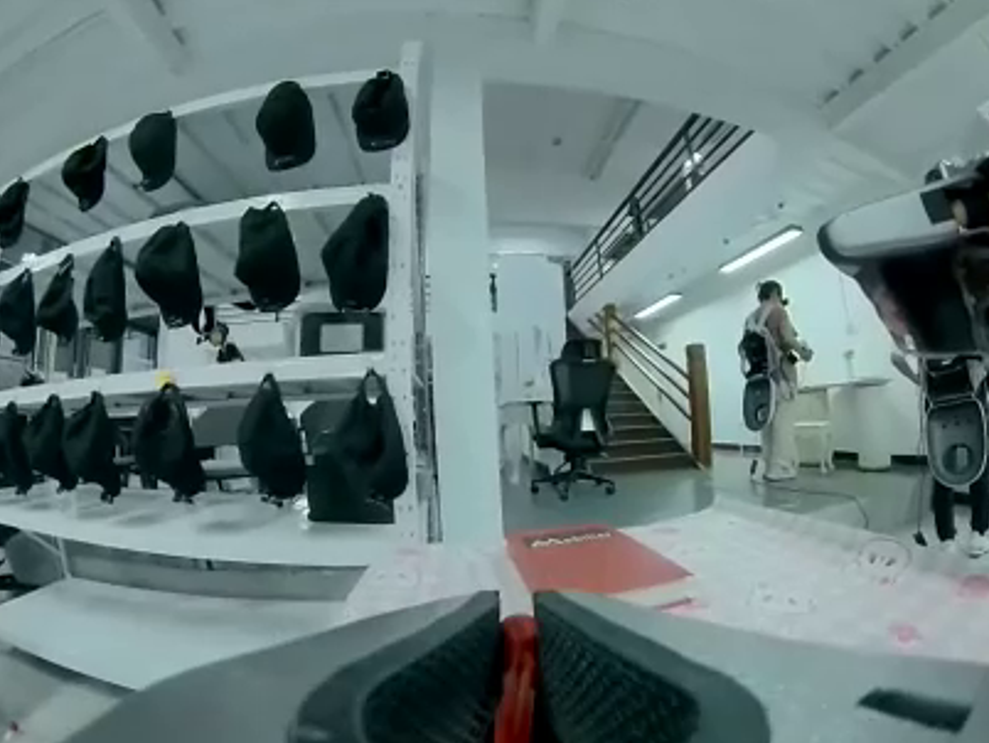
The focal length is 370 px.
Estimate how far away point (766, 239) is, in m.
3.158
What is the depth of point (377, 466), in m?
0.712
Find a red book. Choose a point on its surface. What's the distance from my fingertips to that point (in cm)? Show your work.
Where the fingertips would meet: pixel (533, 584), depth ≈ 11.0 cm
Red book: pixel (601, 564), depth ≈ 44.3 cm
Ahead = object depth - fingertip depth = 44.3 - 11.0 = 33.3 cm
Right of the fingertips ≈ 11.0 cm
Down from the fingertips ≈ 13.8 cm
Straight-line distance = sqrt(ahead^2 + right^2 + down^2) = sqrt(33.3^2 + 11.0^2 + 13.8^2) = 37.7 cm
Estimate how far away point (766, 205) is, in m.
2.945
